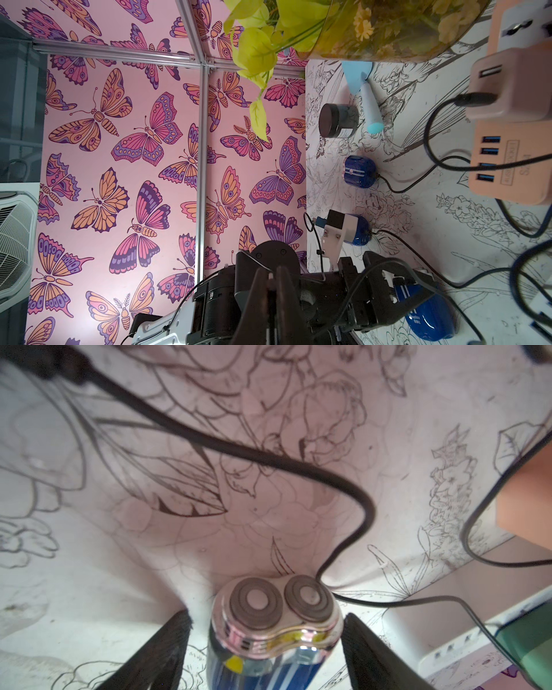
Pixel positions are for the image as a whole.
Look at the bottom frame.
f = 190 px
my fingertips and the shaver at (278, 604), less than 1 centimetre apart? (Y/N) N.
